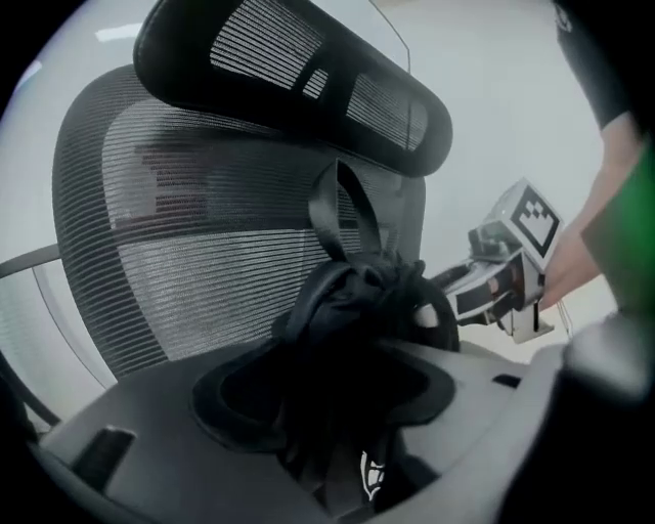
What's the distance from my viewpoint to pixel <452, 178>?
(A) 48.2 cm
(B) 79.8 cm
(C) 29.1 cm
A

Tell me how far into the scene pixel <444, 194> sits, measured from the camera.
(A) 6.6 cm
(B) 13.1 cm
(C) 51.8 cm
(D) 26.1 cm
C

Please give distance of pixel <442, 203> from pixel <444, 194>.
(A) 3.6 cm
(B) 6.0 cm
A

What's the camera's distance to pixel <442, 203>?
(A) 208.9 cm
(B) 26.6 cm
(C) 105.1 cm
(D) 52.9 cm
D

